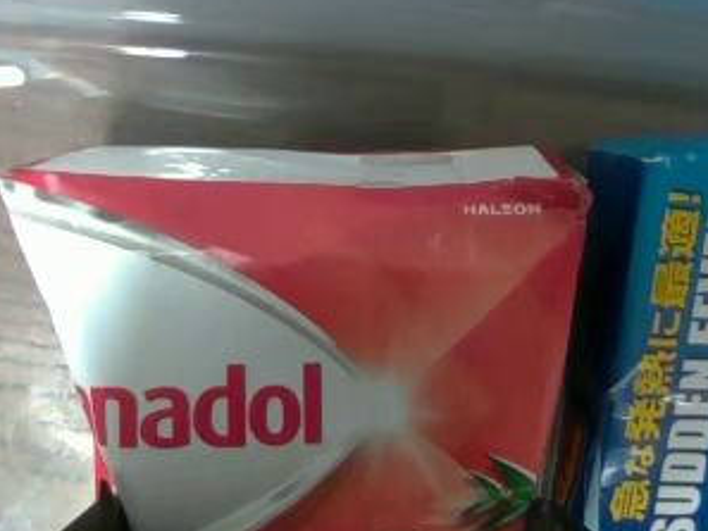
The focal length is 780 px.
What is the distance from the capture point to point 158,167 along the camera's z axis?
8.7cm

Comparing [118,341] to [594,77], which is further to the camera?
[594,77]

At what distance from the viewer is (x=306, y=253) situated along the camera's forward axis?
8.5 cm

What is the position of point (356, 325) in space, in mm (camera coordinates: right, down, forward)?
(0, 7, 87)

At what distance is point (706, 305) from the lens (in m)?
0.10

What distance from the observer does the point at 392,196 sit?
0.09m

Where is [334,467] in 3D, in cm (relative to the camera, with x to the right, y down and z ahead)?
(-0.2, 2.3, 8.7)

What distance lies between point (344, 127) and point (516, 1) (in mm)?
33

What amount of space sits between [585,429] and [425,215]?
0.125ft

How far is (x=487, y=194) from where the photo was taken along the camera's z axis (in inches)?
3.51

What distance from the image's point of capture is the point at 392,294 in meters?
0.09

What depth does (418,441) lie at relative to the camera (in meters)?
0.09

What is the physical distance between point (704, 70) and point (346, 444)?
0.09 meters

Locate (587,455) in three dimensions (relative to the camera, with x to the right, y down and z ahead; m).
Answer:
(0.031, 0.025, 0.102)

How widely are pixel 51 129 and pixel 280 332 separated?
65mm

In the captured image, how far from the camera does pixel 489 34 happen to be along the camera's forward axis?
12.4cm

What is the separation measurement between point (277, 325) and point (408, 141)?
52mm

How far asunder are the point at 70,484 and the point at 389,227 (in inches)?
3.29

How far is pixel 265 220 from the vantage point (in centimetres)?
8.5

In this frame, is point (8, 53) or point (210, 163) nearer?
point (210, 163)

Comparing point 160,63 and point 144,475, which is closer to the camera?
point 144,475
